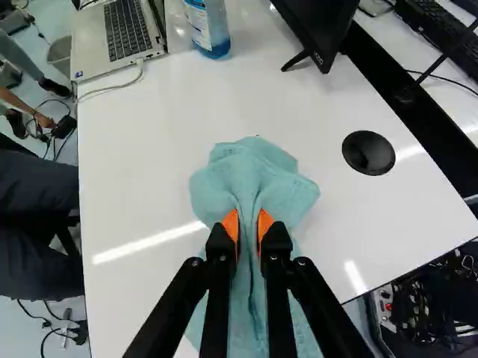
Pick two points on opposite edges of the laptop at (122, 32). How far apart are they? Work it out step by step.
Real span: about 22.3 cm
Opposite edges: (71, 46), (157, 23)
Span in the image = sqrt((157 - 71)^2 + (46 - 23)^2) = 89 px
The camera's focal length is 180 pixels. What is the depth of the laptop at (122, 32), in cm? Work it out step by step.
Depth = focal length * real span / span in the image = 180 * 22.3 / 89 = 45.1 cm
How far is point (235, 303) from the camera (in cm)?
15.0
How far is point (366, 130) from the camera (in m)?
0.32
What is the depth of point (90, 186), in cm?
30.3
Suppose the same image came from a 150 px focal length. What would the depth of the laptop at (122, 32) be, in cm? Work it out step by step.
Depth = focal length * real span / span in the image = 150 * 22.3 / 89 = 37.6 cm
